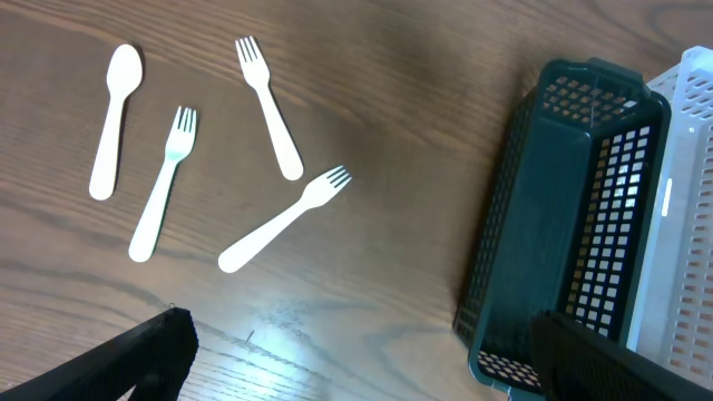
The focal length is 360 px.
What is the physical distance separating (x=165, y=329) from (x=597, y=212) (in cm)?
40.7

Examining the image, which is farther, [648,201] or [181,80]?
[181,80]

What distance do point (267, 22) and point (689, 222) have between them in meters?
0.527

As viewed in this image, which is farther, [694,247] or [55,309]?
[694,247]

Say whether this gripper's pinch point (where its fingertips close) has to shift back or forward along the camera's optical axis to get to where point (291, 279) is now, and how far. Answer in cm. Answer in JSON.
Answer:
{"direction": "forward", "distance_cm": 27.4}

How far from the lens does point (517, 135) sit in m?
0.364

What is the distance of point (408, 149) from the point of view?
0.395 meters

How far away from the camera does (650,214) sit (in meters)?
0.315

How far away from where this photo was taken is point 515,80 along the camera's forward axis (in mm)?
415

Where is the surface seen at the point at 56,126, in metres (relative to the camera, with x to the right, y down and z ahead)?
(-0.310, -0.077, 0.366)

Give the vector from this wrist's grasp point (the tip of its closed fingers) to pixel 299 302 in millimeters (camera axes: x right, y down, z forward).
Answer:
(-60, 69, 272)

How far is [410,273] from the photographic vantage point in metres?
0.380

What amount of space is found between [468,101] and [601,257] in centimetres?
20.9

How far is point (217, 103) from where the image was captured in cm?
38.3

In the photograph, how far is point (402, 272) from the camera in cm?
37.9

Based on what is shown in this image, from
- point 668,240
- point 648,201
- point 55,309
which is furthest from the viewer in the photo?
point 668,240

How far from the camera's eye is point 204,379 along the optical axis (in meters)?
0.352

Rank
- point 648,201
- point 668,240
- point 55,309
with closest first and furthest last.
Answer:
point 648,201 < point 55,309 < point 668,240

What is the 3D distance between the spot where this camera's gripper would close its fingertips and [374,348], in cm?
29.7

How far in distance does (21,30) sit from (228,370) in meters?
0.411

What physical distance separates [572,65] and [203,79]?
1.194ft

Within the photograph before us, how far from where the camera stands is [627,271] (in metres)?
0.315

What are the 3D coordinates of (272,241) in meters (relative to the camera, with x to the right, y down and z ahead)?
(-0.089, 0.041, 0.371)

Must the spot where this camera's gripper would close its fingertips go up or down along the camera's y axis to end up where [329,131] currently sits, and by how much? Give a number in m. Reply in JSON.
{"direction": "up", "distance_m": 0.108}

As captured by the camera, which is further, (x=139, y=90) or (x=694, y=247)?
(x=694, y=247)

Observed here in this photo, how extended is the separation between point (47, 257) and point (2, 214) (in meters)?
0.062

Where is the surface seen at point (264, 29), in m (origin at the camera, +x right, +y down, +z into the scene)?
(-0.104, -0.189, 0.397)
